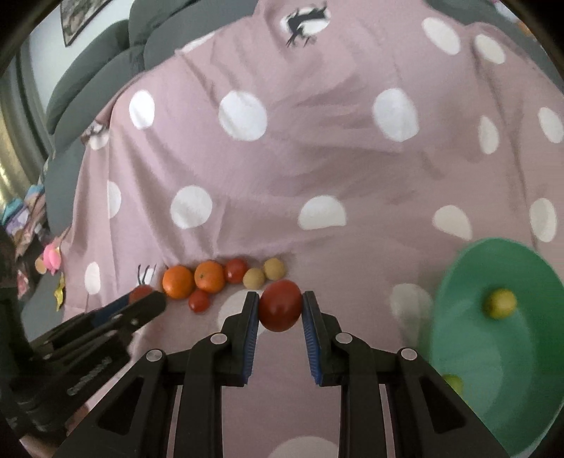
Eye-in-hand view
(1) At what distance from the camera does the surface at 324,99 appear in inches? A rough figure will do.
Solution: 9 inches
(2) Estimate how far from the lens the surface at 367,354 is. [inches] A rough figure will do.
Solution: 3 inches
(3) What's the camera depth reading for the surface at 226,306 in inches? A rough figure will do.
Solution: 10 inches
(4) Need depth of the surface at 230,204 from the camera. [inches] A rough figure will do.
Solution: 13 inches
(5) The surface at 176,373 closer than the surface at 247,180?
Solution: Yes
